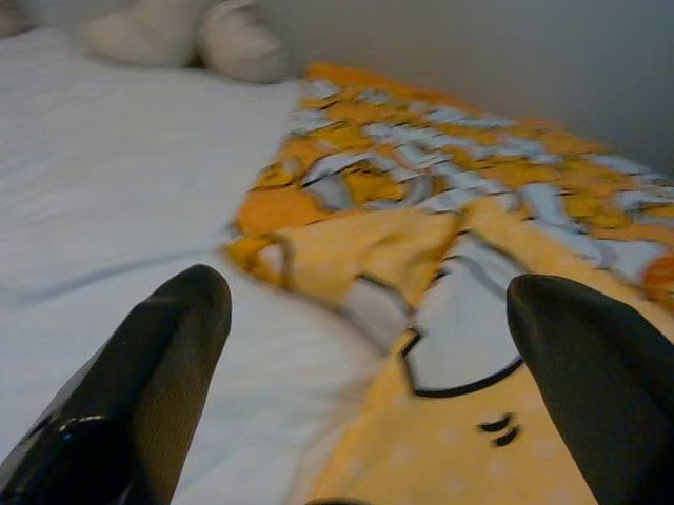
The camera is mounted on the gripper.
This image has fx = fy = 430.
does the camera sit more than 1000 millimetres from the point at (x=152, y=183)
(A) No
(B) Yes
Answer: A
If I'm looking through this camera, how far away is the point at (x=286, y=101)?
(A) 1712 millimetres
(B) 484 millimetres
(C) 257 millimetres
(D) 910 millimetres
Answer: D
The point at (x=623, y=358) — depth?
(A) 66 millimetres
(B) 38 millimetres
(C) 114 millimetres
Answer: A
Let me know the depth of the point at (x=332, y=267).
(A) 209 millimetres
(B) 335 millimetres
Answer: B
I need to know if the point at (x=63, y=322) is closer than 100 millimetres to the camera.
(A) Yes
(B) No
Answer: B
How far off is the point at (x=396, y=401) from whoever took this picture?
(A) 239 millimetres
(B) 435 millimetres
(C) 132 millimetres
(D) 72 millimetres
Answer: A
